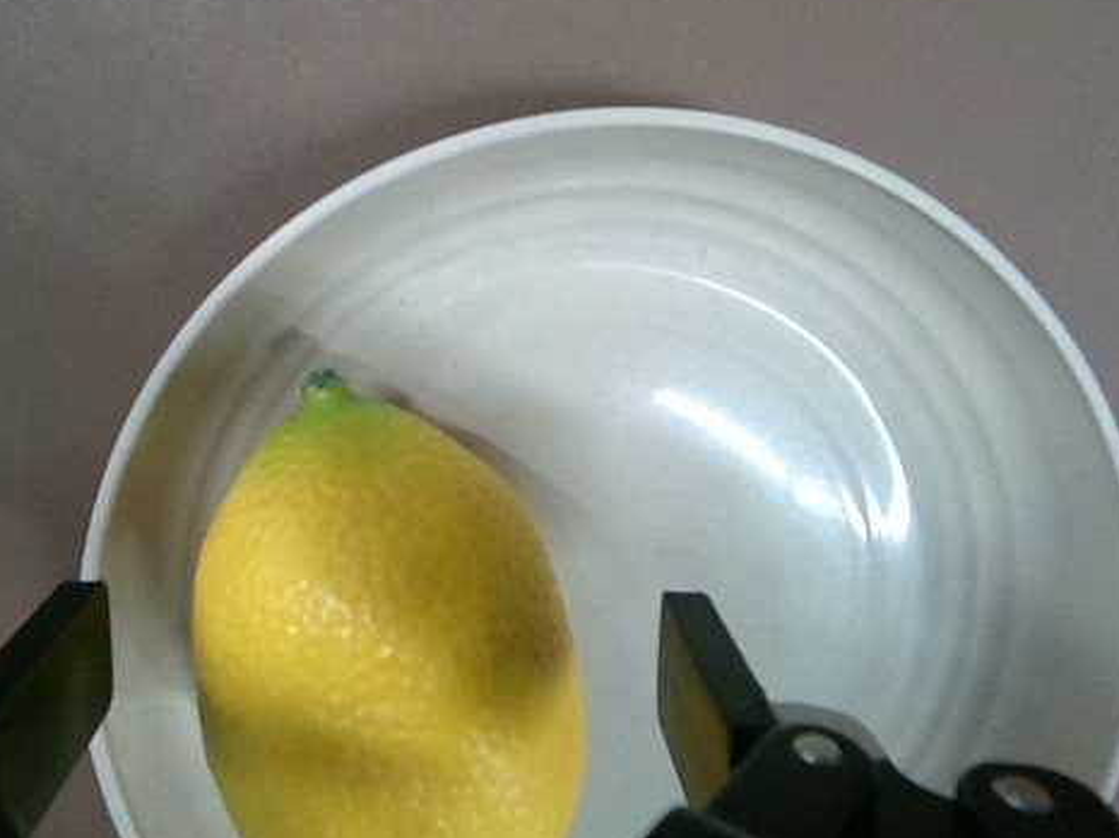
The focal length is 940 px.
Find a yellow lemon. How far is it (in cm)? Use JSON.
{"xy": [393, 646], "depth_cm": 13.2}
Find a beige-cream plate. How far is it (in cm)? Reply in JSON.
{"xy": [872, 420], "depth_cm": 18.5}
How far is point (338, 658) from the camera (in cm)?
13.2
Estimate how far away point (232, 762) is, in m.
0.138
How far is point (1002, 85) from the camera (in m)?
0.186
